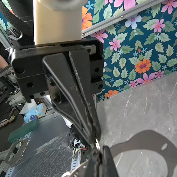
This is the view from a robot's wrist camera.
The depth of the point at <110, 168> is 2.8 inches.
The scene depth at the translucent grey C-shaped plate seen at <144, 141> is 19.0 inches.
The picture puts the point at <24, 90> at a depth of 5.6 inches.
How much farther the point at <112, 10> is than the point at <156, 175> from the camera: 7.8 inches.
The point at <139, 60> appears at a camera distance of 28.5 inches.
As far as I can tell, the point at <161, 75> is 30.2 inches from the camera.
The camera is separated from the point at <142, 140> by 19.3 inches.
